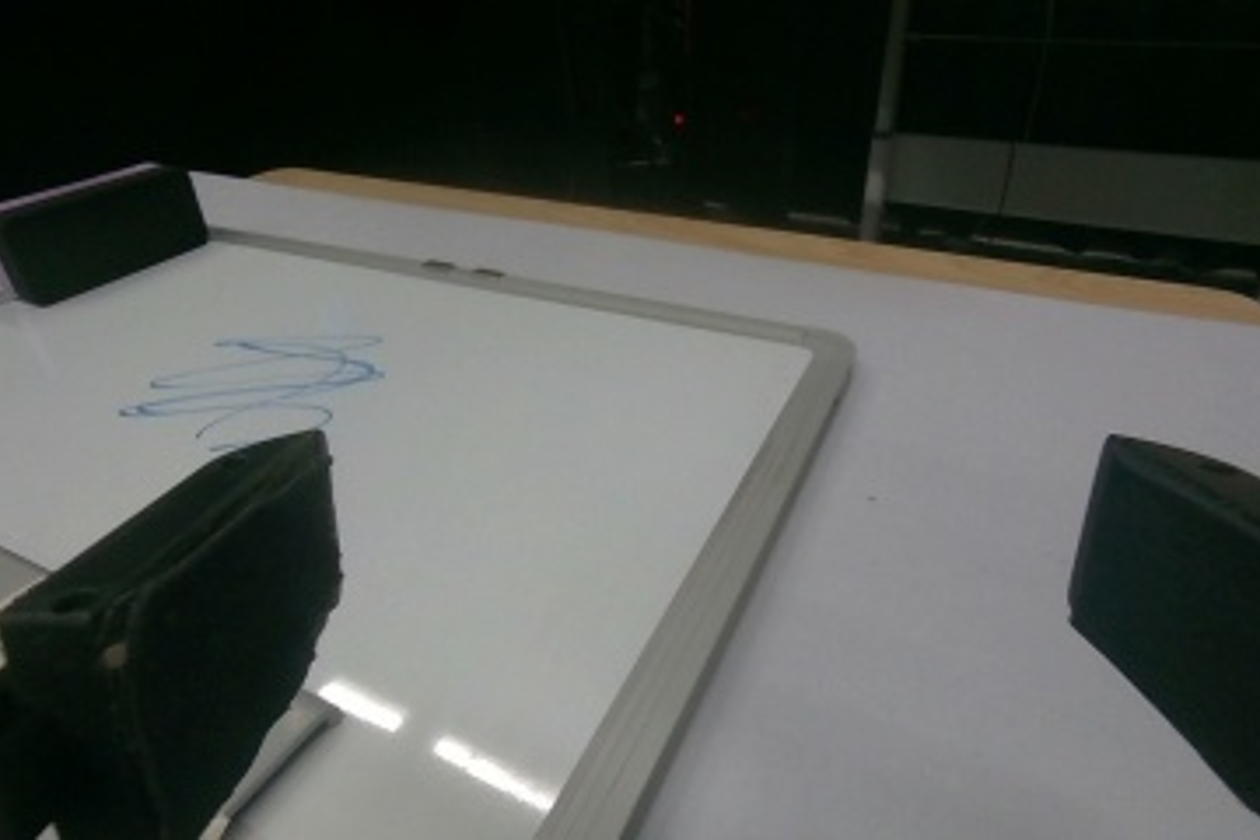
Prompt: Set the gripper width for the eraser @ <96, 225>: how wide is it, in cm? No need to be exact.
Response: 5 centimeters

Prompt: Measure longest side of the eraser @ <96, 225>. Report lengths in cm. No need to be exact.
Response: 11 centimeters

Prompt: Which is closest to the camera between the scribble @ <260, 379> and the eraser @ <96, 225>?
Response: the scribble

